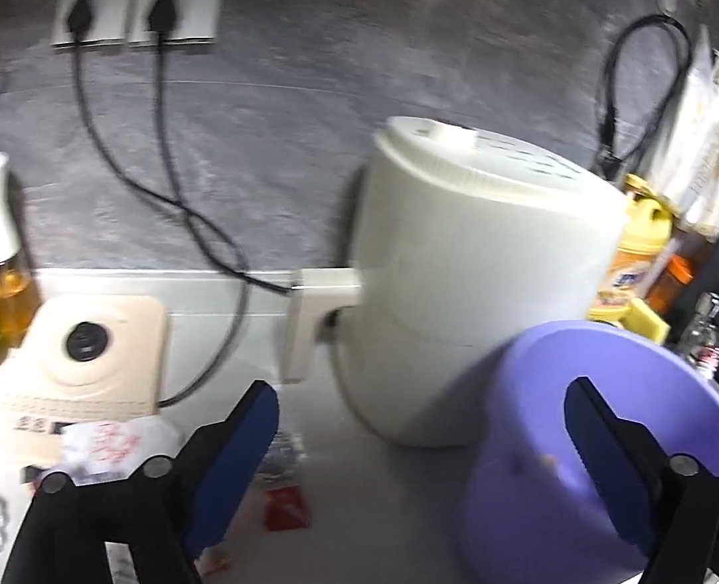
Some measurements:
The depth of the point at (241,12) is twelve inches.
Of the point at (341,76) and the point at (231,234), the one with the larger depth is the point at (231,234).
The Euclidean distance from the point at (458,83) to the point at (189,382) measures seventeen inches.
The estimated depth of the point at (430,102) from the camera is sixteen inches.
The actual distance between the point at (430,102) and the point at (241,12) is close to nine inches.
